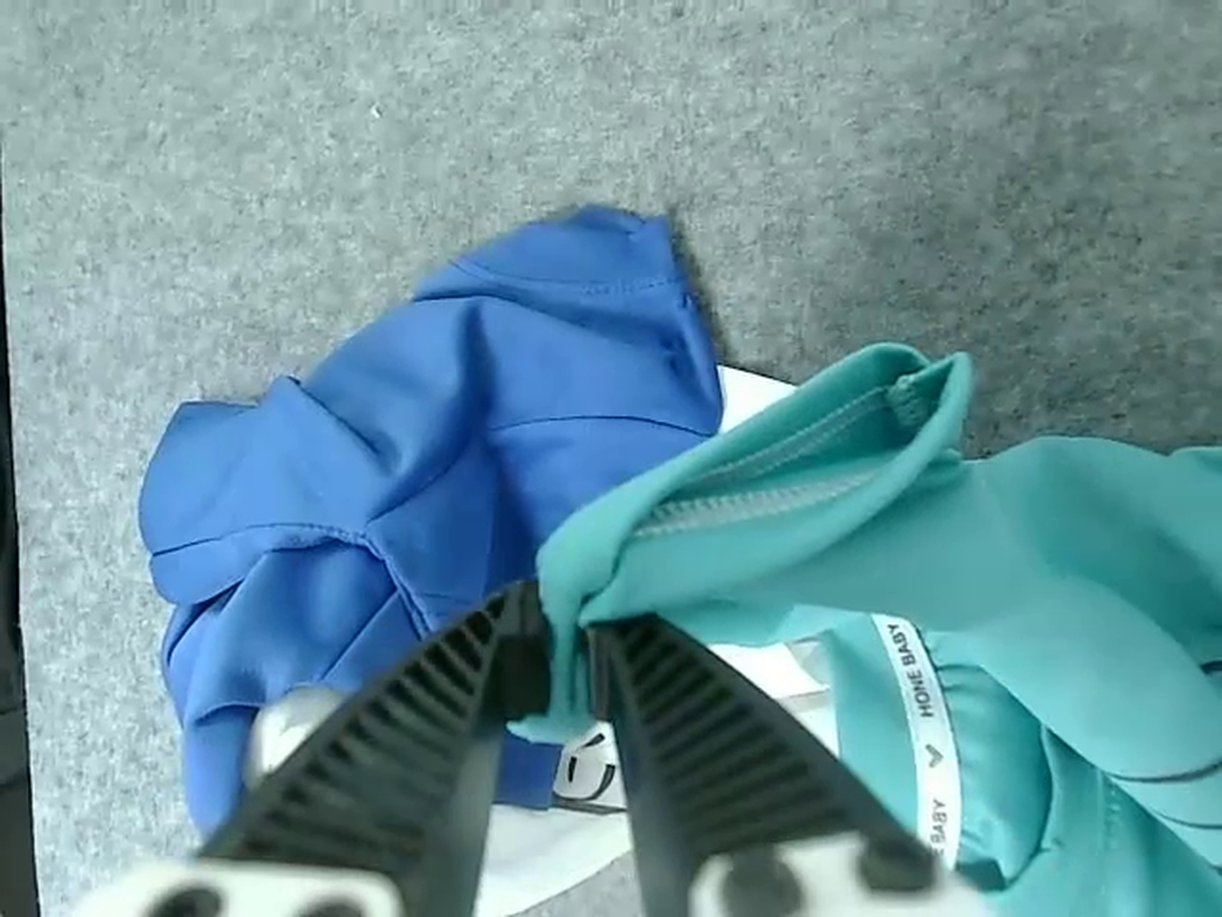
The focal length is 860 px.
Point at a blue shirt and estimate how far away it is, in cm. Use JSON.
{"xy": [421, 478], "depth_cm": 24.3}
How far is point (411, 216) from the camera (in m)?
0.326
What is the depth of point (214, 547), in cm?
24.2
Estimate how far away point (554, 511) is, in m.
0.271
